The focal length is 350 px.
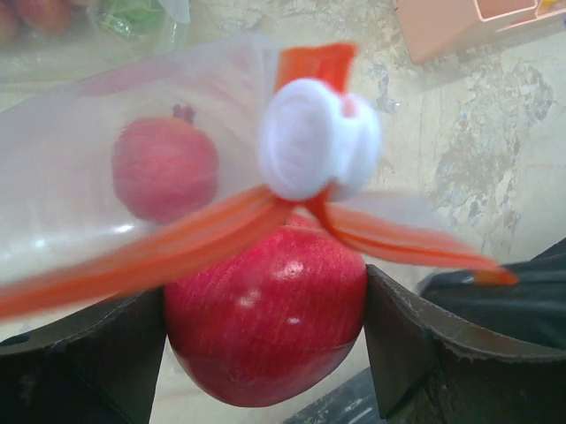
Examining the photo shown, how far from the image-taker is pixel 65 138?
0.260 metres

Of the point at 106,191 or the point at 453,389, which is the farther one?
the point at 106,191

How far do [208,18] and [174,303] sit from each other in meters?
0.284

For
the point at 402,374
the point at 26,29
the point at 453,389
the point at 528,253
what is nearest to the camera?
the point at 453,389

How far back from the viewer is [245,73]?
0.316 m

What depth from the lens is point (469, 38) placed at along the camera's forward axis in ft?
1.163

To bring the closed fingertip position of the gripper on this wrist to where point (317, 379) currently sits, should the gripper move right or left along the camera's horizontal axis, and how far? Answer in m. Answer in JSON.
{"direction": "right", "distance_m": 0.018}

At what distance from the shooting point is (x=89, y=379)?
0.077 metres

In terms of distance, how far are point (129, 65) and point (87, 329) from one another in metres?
0.263

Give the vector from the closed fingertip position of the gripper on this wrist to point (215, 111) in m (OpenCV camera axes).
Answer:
(-0.056, -0.116, 0.155)

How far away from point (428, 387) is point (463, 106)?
417 millimetres

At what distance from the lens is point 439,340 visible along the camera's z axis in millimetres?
72

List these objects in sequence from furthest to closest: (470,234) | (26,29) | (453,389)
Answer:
1. (470,234)
2. (26,29)
3. (453,389)

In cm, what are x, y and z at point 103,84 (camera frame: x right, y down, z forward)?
(-14.8, -10.5, 27.3)

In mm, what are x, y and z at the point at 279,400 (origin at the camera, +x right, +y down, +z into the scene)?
(-3, 62, 114)

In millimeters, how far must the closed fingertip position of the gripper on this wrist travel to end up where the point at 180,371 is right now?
189

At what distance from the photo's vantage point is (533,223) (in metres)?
0.447

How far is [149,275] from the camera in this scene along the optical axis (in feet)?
0.365

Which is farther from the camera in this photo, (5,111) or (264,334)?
(5,111)

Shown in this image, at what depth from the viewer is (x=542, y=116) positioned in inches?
18.19

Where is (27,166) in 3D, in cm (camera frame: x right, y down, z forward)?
(-19.2, -3.6, 25.1)

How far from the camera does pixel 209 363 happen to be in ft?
0.346

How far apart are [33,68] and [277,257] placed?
0.880 ft

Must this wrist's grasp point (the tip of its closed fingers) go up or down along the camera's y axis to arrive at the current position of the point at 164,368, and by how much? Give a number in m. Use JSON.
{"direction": "down", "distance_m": 0.101}

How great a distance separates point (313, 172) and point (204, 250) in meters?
0.042

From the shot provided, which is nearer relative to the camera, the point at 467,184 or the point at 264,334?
the point at 264,334

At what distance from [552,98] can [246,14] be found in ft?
1.425
